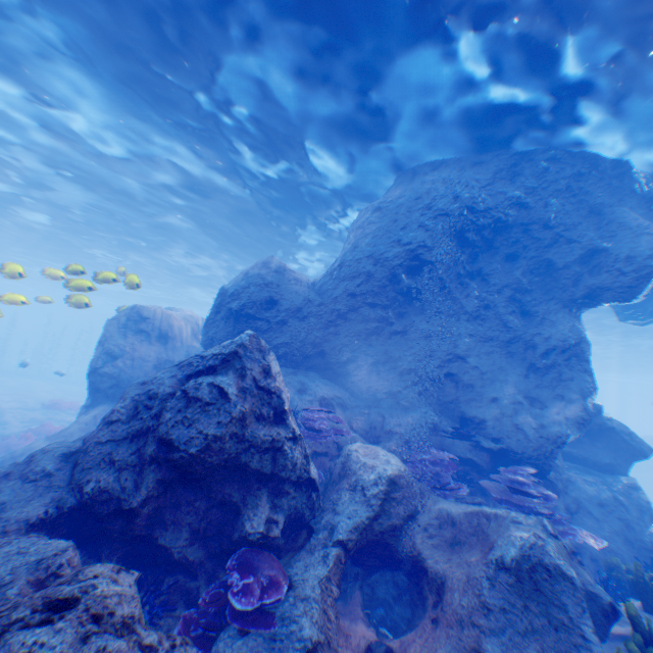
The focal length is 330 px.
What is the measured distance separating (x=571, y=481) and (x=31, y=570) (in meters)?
12.2

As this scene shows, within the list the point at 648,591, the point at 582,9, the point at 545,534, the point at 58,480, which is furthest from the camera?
the point at 582,9

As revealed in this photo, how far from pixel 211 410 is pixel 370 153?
35.0ft

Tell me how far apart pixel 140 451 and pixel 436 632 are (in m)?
4.74

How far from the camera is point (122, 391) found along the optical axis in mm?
11320

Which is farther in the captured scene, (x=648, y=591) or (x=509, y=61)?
(x=509, y=61)

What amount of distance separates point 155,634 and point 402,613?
5.29 meters

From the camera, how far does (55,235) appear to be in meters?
25.8

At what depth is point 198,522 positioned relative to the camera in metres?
4.73

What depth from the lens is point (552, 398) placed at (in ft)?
30.9

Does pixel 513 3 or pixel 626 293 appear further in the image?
pixel 626 293

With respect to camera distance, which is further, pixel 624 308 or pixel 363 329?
pixel 624 308

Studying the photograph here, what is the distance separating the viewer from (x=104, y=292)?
4759 cm

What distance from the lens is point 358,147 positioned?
1145cm

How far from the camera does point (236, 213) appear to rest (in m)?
17.7

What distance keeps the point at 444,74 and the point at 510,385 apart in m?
8.70

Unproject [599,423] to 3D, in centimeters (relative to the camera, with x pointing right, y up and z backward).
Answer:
(877, -313, -1049)

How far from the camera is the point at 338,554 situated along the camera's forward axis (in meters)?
4.83

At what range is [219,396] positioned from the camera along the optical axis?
15.9 ft

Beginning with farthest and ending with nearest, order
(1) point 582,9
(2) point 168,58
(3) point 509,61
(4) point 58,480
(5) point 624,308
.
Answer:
(5) point 624,308 → (2) point 168,58 → (3) point 509,61 → (1) point 582,9 → (4) point 58,480

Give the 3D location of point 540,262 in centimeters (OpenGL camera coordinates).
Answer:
(689, 206, -1052)

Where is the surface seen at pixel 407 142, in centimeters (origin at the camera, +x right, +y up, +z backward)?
(270, 613, -1088)

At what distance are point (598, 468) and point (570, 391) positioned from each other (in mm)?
3513
